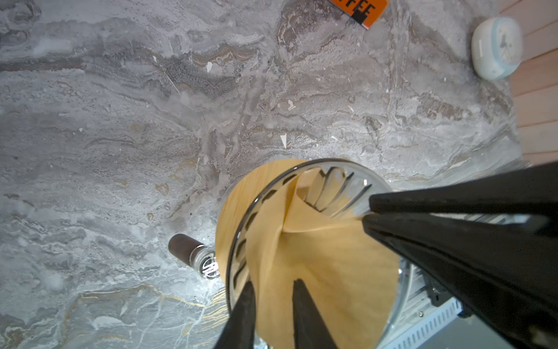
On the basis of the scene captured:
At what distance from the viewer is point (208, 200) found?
254 mm

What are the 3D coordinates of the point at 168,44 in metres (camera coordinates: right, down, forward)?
(-0.128, -0.156, 0.240)

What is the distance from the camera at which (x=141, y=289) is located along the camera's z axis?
23.4cm

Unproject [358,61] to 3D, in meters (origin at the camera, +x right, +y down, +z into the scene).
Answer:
(0.139, -0.180, 0.317)

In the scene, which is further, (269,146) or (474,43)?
(474,43)

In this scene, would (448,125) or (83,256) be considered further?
(448,125)

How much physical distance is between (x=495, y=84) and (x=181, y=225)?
655mm

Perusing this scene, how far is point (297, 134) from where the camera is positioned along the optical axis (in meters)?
0.289

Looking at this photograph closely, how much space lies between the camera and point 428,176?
36.1cm

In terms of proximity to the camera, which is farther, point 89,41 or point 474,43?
point 474,43

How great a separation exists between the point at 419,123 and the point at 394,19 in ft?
0.572

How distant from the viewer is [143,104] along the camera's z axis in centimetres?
23.3

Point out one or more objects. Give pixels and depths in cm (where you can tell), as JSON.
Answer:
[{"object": "tan coffee filter", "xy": [317, 247]}, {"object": "pale wooden ring", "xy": [238, 196]}, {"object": "smoky ribbed dripper", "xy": [332, 187]}, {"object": "small round clock", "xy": [496, 48], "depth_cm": 36.2}]

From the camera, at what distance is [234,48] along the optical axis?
0.262 meters

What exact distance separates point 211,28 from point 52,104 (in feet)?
0.642

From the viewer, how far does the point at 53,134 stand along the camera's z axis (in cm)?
21.0

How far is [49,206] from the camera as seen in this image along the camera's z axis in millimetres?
209

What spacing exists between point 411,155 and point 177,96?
387 mm
